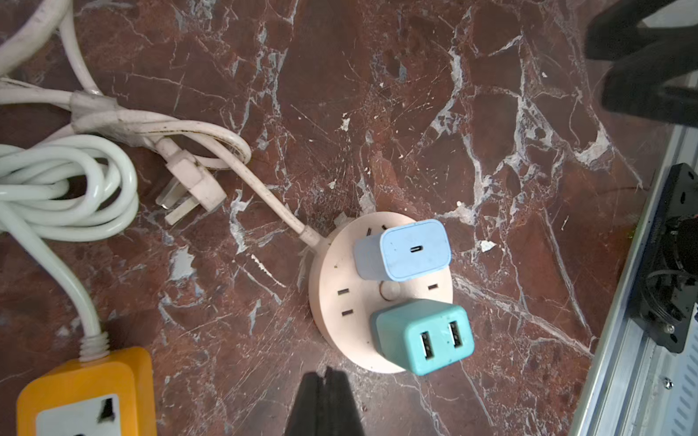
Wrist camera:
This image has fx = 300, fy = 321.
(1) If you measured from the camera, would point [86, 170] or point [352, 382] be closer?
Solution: Point [86, 170].
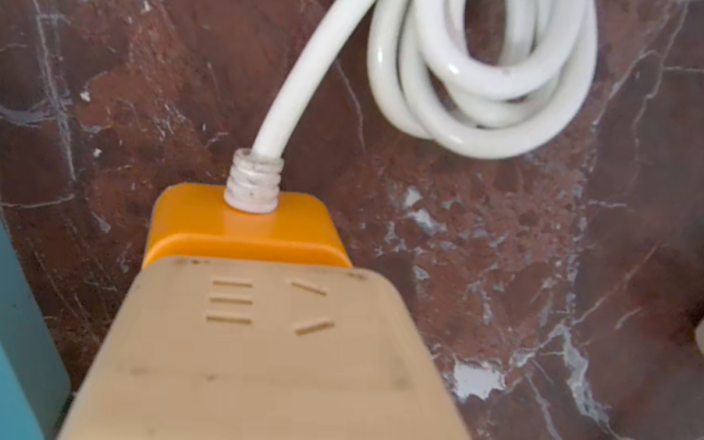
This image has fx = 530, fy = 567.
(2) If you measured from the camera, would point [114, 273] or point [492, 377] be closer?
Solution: Point [114, 273].
